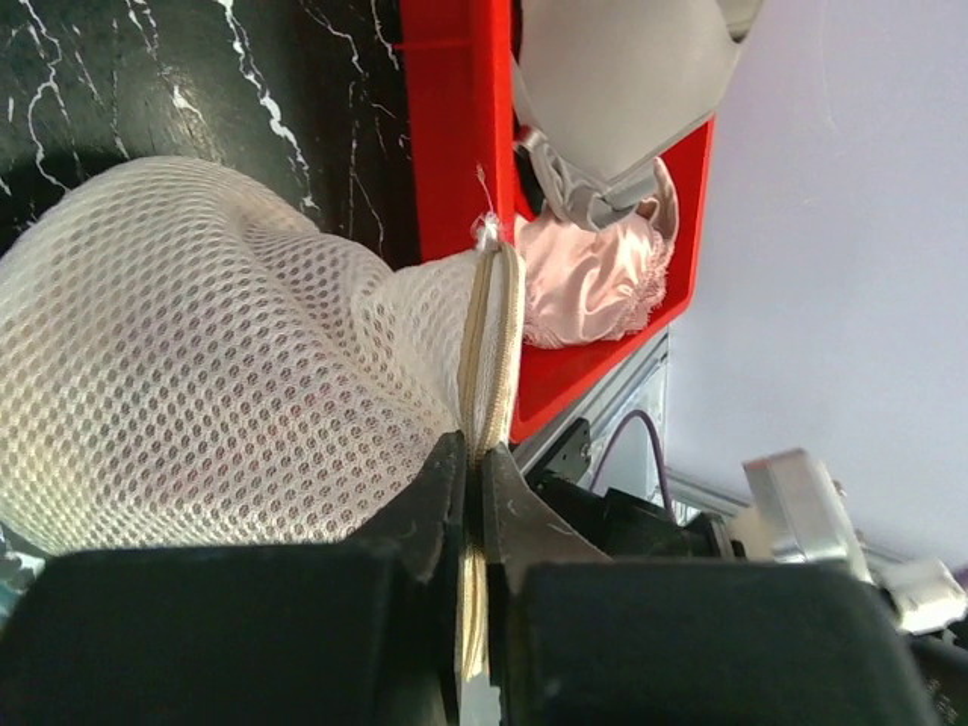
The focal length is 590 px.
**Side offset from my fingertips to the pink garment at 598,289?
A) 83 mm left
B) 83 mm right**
B

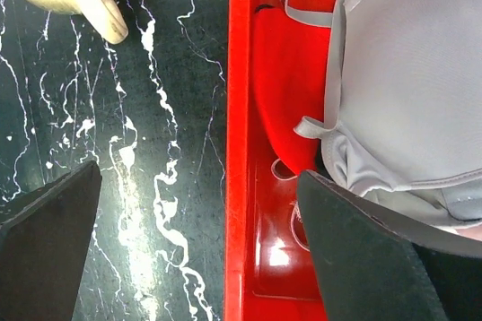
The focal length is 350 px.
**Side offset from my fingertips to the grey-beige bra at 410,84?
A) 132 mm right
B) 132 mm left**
A

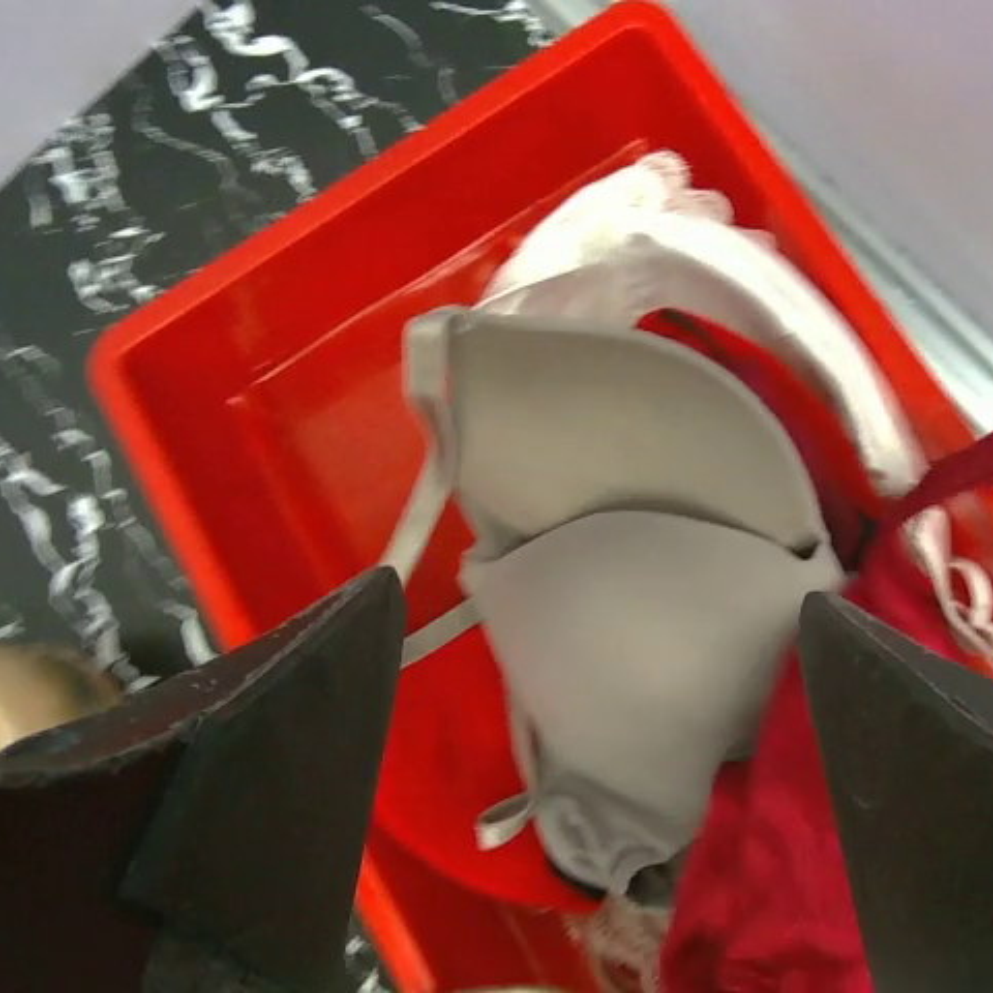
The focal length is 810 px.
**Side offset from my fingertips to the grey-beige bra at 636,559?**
14 mm right.

